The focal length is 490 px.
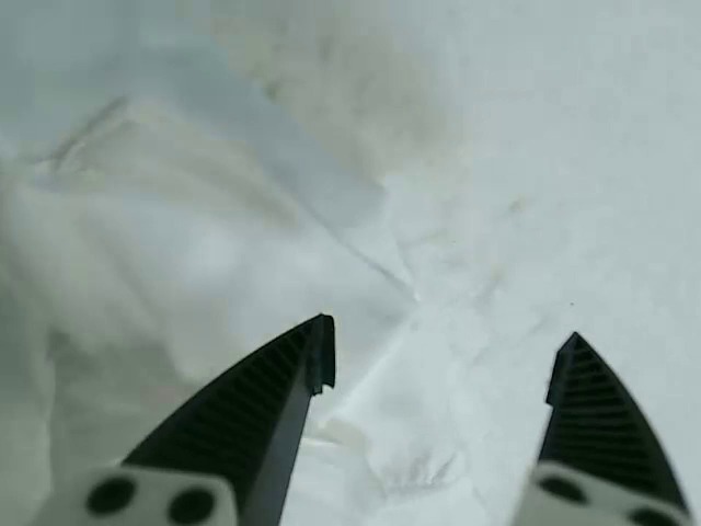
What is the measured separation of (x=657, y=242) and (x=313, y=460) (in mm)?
156

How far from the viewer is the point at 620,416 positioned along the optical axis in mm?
94

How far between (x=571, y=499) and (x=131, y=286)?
15.7cm

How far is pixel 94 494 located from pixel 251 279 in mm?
111

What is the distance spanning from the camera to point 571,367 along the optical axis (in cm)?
11.1

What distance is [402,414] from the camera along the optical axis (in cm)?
19.5

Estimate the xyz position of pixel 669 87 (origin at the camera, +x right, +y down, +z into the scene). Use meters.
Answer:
(0.107, -0.061, 0.172)

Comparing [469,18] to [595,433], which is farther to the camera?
[469,18]

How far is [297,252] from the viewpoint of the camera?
0.178 metres

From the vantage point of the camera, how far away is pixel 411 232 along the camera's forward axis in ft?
0.585

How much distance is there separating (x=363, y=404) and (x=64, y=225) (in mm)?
126

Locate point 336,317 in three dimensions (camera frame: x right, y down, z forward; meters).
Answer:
(-0.009, 0.020, 0.184)

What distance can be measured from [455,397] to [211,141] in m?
0.131

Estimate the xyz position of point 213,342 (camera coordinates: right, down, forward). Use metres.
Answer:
(-0.055, 0.029, 0.185)

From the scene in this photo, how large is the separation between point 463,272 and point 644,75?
3.60 inches

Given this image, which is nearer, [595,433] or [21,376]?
[595,433]

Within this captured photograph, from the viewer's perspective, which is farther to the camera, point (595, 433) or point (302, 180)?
point (302, 180)

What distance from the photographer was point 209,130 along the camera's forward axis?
16.8 cm

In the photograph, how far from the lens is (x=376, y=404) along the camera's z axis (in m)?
0.194

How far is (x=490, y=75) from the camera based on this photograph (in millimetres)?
168

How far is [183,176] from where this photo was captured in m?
0.171
